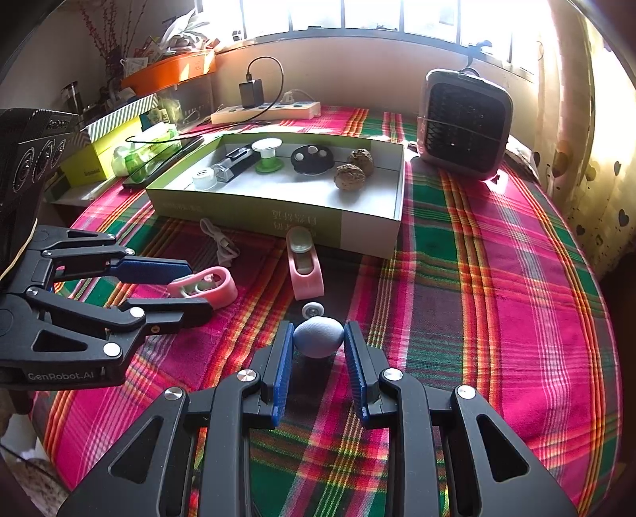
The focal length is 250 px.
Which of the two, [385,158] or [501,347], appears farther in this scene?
[385,158]

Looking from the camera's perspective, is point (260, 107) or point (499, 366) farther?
point (260, 107)

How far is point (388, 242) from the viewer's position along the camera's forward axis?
0.516 feet

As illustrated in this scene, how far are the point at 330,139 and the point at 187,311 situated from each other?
233mm

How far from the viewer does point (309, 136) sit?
258mm

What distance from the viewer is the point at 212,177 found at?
0.239 m

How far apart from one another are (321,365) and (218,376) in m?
0.058

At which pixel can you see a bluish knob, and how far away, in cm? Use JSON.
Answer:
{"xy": [318, 336], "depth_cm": 11.0}

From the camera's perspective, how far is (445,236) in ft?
0.605

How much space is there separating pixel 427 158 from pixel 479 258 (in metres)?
0.163

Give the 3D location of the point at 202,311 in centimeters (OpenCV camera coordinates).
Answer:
(-6.5, 2.5, 12.7)

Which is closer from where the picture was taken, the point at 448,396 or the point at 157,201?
the point at 448,396

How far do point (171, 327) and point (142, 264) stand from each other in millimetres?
53

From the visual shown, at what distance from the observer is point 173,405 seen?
58 millimetres

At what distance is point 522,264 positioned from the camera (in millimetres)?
161

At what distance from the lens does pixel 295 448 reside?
0.305ft

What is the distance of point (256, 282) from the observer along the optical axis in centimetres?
16.2

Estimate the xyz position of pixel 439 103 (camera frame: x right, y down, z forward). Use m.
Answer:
(0.141, -0.188, 0.208)
